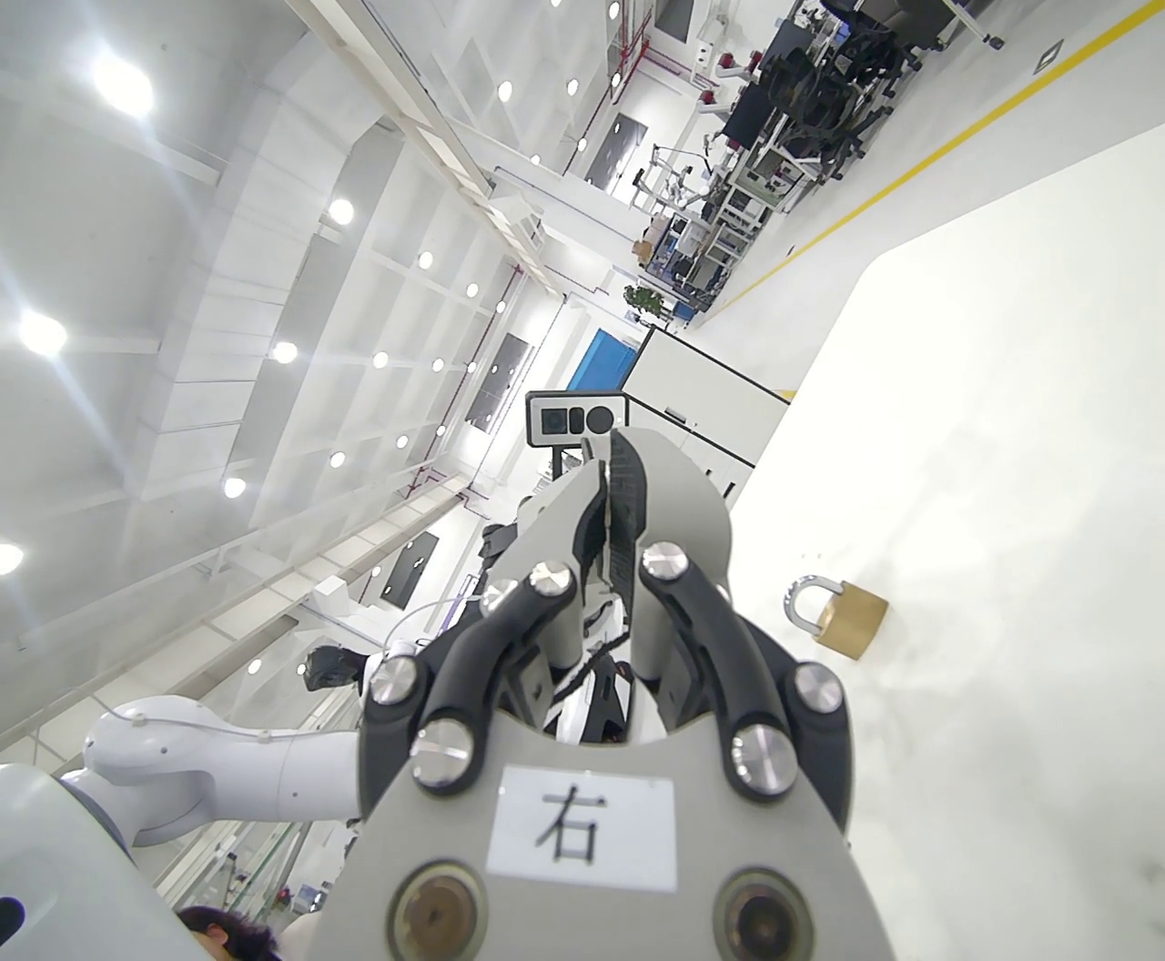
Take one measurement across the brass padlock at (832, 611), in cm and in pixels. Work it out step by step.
Actual size ≈ 4.4 cm
Edges: (817, 643), (846, 582)
Size in the image = √((846 − 817)² + (643 − 582)²) = 68 px
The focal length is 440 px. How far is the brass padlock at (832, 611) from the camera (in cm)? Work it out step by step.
Distance from the camera = focal length × actual size / size in the image = 440 × 4.4 / 68 = 28.5 cm
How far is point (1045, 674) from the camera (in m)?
0.167
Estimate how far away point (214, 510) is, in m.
3.609
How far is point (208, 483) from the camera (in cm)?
343.1
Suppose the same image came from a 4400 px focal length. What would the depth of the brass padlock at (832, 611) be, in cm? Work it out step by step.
Distance from the camera = focal length × actual size / size in the image = 4400 × 4.4 / 68 = 284.7 cm
